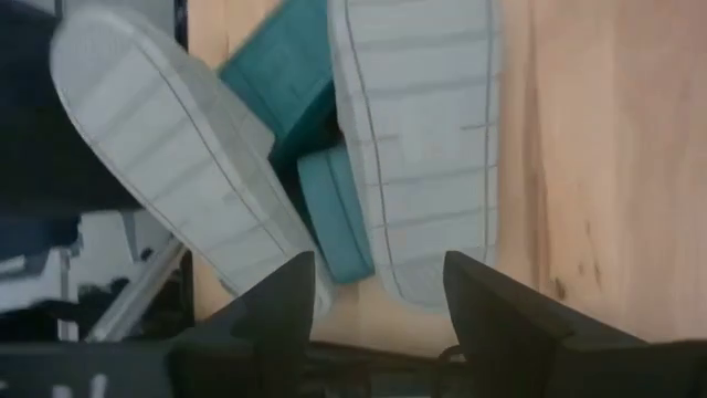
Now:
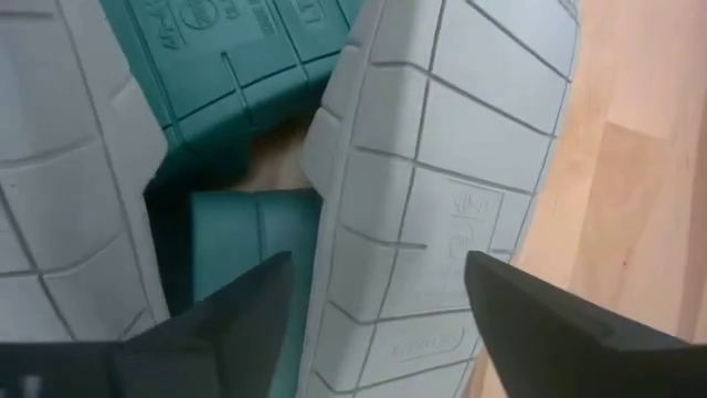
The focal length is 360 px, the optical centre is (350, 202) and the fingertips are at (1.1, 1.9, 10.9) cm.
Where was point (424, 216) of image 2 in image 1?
[386, 117]
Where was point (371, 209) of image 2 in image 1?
[355, 128]
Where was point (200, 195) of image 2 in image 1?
[300, 157]
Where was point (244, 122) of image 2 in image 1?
[311, 113]
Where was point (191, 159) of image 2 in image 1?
[293, 141]
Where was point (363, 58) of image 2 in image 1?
[333, 56]
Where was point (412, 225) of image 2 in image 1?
[380, 125]
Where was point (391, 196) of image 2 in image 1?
[357, 115]
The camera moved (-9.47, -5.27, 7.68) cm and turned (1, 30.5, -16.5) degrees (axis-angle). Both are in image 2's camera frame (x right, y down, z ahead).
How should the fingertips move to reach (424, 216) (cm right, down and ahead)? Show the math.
Match in image 1: (386, 117)
Lens distortion: small
With the camera's turn undone = (386, 117) rotated by (-1, -30.5, 16.5) degrees = (212, 103)
Parallax in x = 212 - 424 = -212 px
Pixels from centre = 212 - 350 = -138 px
Depth = (focal length * move right - pixels from centre * move ahead) / parallax = (360 * (-9.47) - (-138) * 7.68) / (-212) = (-3409.2 - (-1059.84)) / (-212) = -2349.36 / (-212) = 11.1 cm
Right of the camera = (x - centre x) * depth / focal length = (424 - 350) * 11.1 / 360 = 2.3 cm
Down from the camera = (y - centre y) * depth / focal length = (216 - 202) * 11.1 / 360 = 0.4 cm
From the fingertips = (right, down, depth) - fingertips = (2.3, 0.4, 11.1) - (1.1, 1.9, 10.9) = (1.2, -1.5, 0.2) cm
If I closed now, would that point be between the fingertips? maybe
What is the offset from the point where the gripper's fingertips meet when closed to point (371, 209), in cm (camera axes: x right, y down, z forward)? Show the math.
Match in image 1: (355, 128)
Lens distortion: small
With the camera's turn undone = (355, 128) rotated by (-1, -30.5, 16.5) degrees = (173, 100)
Parallax in x = 173 - 371 = -198 px
Pixels from centre = 173 - 350 = -177 px
Depth = (focal length * move right - pixels from centre * move ahead) / parallax = (360 * (-9.47) - (-177) * 7.68) / (-198) = (-3409.2 - (-1359.36)) / (-198) = -2049.84 / (-198) = 10.4 cm
Right of the camera = (x - centre x) * depth / focal length = (371 - 350) * 10.4 / 360 = 0.6 cm
Down from the camera = (y - centre y) * depth / focal length = (209 - 202) * 10.4 / 360 = 0.2 cm
From the fingertips = (right, down, depth) - fingertips = (0.6, 0.2, 10.4) - (1.1, 1.9, 10.9) = (-0.5, -1.7, -0.5) cm
If I closed now, would that point be between the fingertips? maybe
